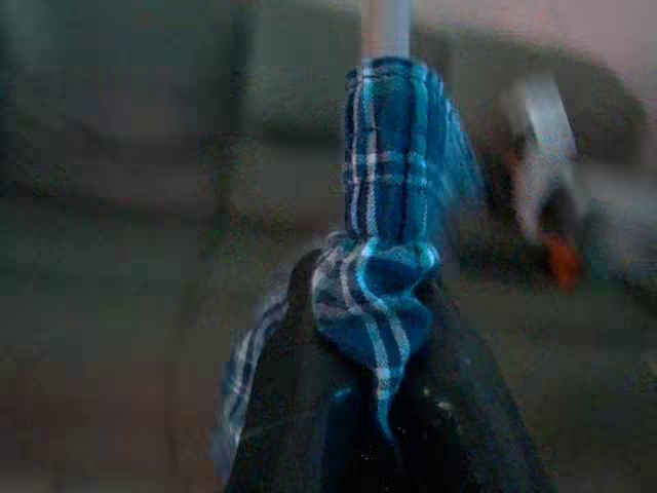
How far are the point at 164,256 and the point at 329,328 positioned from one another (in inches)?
34.03

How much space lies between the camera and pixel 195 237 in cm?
92.9

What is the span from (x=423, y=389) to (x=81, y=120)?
1.05m

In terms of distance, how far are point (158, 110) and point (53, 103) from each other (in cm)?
21.5

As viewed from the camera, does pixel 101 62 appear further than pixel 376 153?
Yes

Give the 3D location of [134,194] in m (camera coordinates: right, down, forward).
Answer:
(-0.444, -0.115, 0.934)

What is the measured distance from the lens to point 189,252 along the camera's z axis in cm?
87.9

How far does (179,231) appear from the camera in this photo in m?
0.94

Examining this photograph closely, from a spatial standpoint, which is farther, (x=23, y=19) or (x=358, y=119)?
(x=23, y=19)

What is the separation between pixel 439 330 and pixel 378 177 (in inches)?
1.11

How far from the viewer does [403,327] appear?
6.1 centimetres

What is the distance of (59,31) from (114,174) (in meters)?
0.31

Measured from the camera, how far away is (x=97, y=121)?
904 mm

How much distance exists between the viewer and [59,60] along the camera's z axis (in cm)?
87.1

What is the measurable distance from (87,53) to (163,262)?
18.95 inches

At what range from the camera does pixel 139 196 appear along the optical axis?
936 mm

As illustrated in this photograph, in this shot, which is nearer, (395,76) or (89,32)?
(395,76)

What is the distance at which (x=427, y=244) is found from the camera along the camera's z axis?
70 millimetres

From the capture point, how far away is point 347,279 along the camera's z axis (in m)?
0.07

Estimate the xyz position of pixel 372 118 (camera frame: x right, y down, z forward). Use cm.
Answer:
(0.8, -2.3, 7.5)

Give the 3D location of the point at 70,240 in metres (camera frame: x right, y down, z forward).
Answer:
(-0.534, -0.009, 0.842)
